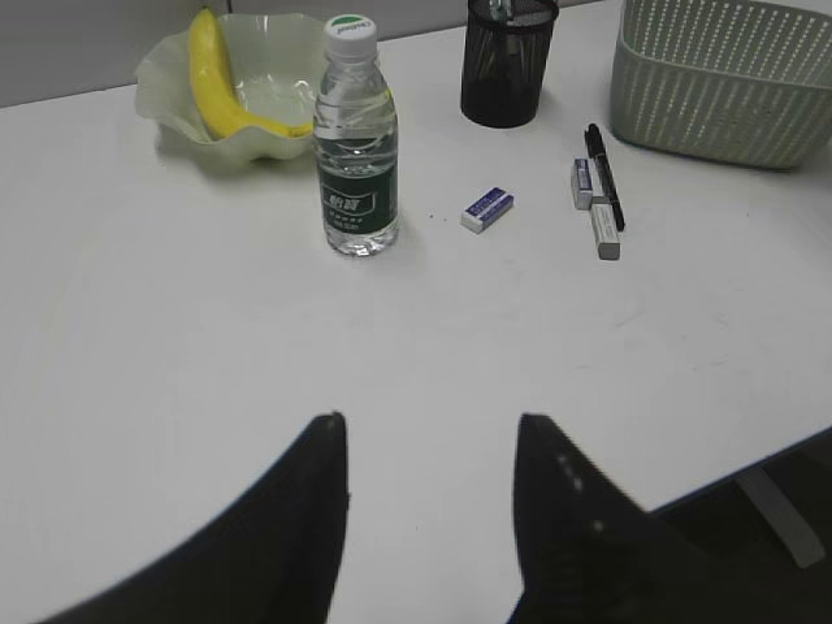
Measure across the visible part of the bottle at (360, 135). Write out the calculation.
Physical size ≈ 5.6 cm
Edges: (313, 135), (398, 135)
Apparent size = 398 − 313 = 85 px
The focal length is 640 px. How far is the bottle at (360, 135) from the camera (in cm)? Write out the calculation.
Depth = focal length × physical size / apparent size = 640 × 5.6 / 85 = 42.2 cm
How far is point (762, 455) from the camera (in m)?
0.390
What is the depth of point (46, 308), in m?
0.447
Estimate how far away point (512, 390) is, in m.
0.414
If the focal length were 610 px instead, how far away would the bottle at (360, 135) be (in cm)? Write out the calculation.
Depth = focal length × physical size / apparent size = 610 × 5.6 / 85 = 40.2 cm
